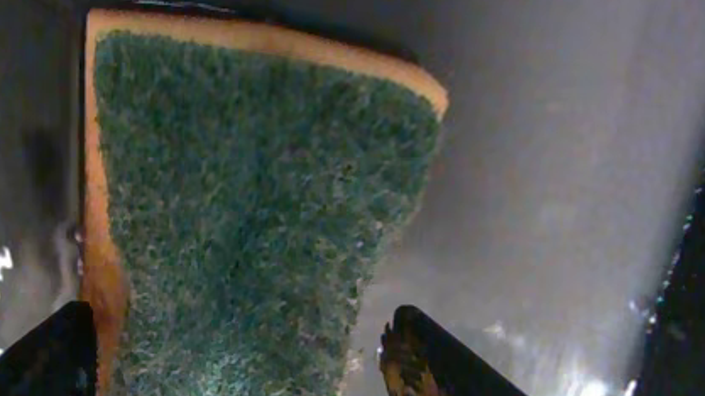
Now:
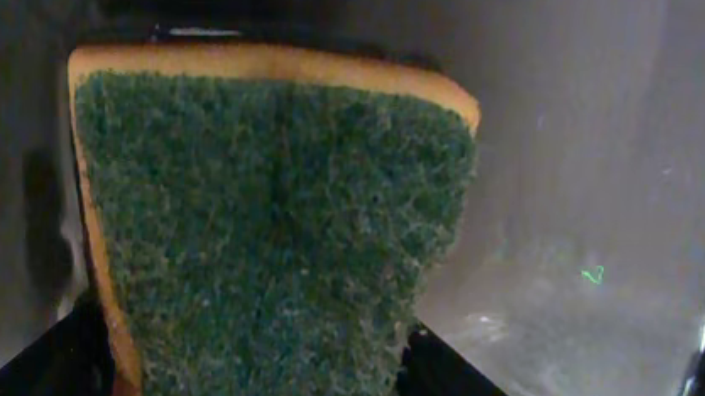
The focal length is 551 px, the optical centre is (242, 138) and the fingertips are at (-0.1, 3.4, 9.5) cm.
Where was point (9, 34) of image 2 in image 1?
[0, 21]
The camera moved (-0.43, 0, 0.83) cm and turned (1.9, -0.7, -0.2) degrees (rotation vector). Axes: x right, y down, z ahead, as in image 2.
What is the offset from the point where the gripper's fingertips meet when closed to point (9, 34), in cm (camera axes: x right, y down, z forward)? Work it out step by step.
Same point in image 1: (0, 21)
Lens distortion: small, but there's too little parallax to triangulate reliably
Depth by eye ≈ 8.7 cm
Right of the camera = (x − centre x) × depth / focal length = (9 − 242) × 8.7 / 551 = -3.7 cm
Down from the camera = (y − centre y) × depth / focal length = (34 − 138) × 8.7 / 551 = -1.6 cm
Offset = (right, down, depth) − fingertips = (-3.7, -1.6, 8.7) − (-0.1, 3.4, 9.5) = (-3.6, -5.0, -0.8) cm
Between the fingers? no
